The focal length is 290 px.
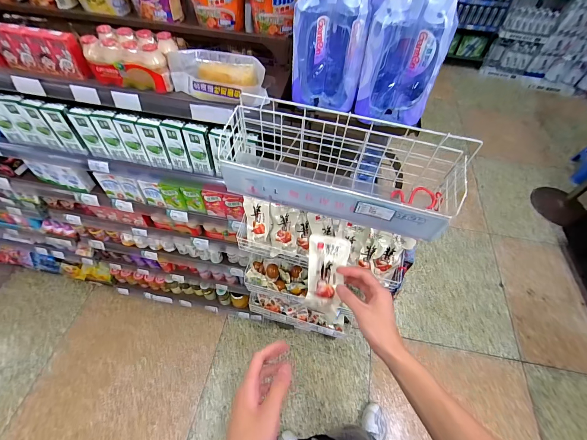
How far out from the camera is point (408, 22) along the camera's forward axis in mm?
363

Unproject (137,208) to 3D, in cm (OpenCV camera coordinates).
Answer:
(-52.8, -3.9, 97.0)

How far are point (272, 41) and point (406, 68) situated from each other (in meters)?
0.417

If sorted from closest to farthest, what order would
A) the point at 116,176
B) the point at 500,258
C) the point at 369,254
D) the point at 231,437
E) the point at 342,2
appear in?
1. the point at 231,437
2. the point at 342,2
3. the point at 369,254
4. the point at 116,176
5. the point at 500,258

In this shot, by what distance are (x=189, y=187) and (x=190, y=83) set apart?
11.81 inches

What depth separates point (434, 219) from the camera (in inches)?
17.32

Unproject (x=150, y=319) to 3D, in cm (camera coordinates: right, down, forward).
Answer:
(-77.8, 54.1, 155.8)

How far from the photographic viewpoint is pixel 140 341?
1.493 meters

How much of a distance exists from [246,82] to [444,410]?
648 millimetres

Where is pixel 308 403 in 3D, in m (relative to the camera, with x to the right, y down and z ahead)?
(0.075, 0.895, 1.394)

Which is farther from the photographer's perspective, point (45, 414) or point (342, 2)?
point (45, 414)

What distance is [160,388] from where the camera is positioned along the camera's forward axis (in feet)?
4.565

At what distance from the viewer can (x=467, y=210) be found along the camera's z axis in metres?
2.008

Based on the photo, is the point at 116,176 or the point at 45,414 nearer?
the point at 116,176

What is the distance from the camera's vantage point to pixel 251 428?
0.339 meters

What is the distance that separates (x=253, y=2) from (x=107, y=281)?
4.970 ft

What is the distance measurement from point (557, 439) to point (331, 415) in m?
1.066

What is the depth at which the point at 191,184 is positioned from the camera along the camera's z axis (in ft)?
2.664

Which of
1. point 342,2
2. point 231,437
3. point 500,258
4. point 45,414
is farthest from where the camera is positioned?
point 500,258

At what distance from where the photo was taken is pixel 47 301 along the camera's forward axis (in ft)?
5.204

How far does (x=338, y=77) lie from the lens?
456 millimetres

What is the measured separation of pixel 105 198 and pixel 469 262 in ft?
6.581

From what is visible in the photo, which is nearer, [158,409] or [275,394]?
[275,394]
